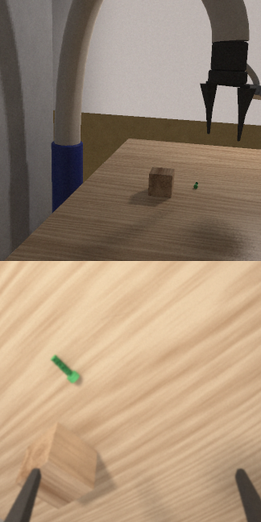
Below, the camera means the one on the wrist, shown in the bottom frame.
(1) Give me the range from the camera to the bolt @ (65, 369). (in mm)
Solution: Somewhere near 219mm.
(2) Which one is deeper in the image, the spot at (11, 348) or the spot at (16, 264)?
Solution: The spot at (11, 348) is further.
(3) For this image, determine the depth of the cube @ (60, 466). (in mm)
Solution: Roughly 222mm from the viewpoint.
